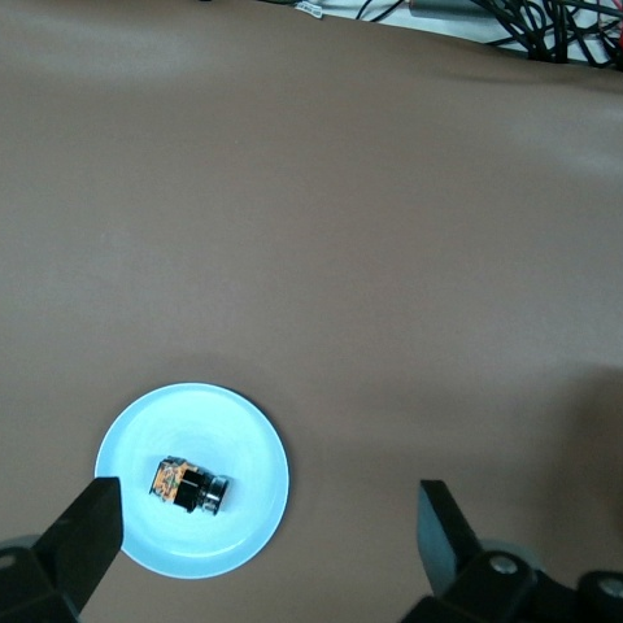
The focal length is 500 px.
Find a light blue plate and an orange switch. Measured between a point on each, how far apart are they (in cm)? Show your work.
Light blue plate: pixel (218, 428), depth ≈ 49.7 cm
Orange switch: pixel (188, 483), depth ≈ 46.7 cm
Gap in the image plane ≈ 5.0 cm
Depth gap = 49.7 − 46.7 = 3.0 cm
Distance = √(gap in the image plane² + depth gap²) = √(5.0² + 3.0²) = 5.8 cm
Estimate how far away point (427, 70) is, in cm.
51.2
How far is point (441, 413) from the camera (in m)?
0.50
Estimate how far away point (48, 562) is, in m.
0.11
